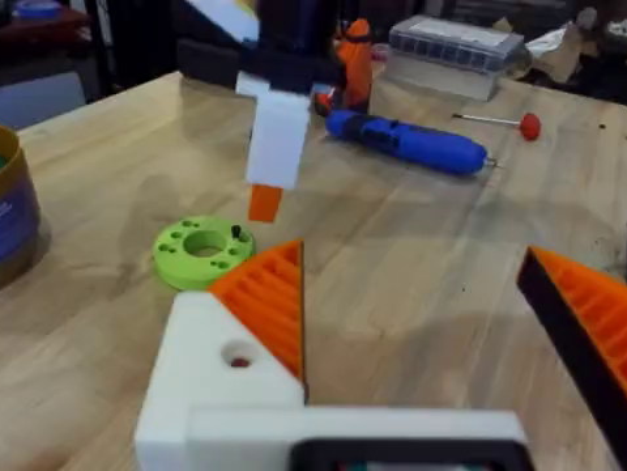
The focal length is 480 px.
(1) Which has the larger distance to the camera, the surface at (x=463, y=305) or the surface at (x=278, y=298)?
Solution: surface at (x=463, y=305)
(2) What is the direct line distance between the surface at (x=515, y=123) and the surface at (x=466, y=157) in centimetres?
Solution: 22.3
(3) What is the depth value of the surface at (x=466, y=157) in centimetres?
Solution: 56.2
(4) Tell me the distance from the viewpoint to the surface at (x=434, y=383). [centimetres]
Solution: 34.2
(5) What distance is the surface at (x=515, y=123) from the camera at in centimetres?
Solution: 72.9
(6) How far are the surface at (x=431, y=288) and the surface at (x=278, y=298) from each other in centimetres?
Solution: 29.1
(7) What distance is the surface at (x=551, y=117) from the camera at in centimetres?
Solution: 76.5
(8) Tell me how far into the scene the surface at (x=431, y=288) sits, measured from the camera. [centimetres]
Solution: 42.4
